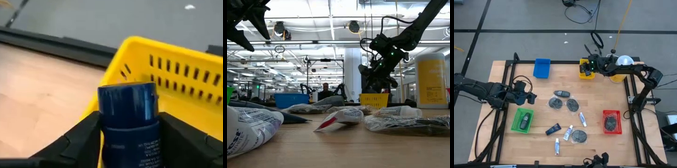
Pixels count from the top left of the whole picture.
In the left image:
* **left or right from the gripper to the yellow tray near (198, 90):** Right.
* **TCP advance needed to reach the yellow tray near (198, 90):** 2 inches.
